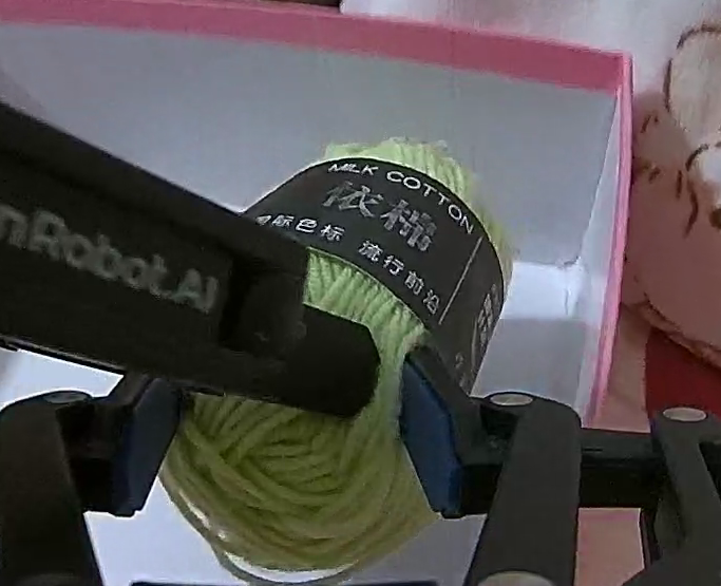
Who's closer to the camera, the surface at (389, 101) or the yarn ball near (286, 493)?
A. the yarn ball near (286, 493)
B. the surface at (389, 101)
A
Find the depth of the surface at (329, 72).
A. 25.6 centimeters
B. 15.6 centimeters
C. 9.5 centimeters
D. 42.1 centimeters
A
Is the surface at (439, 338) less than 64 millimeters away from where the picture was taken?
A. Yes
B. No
B
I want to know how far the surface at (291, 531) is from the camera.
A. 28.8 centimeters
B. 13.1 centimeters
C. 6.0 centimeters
B
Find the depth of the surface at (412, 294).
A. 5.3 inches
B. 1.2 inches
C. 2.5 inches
A
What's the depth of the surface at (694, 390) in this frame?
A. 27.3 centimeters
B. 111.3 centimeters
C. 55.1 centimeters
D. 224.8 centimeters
A
